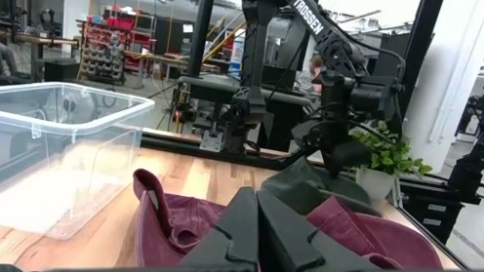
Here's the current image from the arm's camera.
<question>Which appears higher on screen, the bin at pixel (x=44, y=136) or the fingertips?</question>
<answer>the bin at pixel (x=44, y=136)</answer>
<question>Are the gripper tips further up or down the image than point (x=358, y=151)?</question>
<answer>down</answer>
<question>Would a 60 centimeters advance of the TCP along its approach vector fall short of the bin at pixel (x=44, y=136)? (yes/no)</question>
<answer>no</answer>
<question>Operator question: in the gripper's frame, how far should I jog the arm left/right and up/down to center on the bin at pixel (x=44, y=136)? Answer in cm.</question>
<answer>left by 22.4, then down by 5.6</answer>
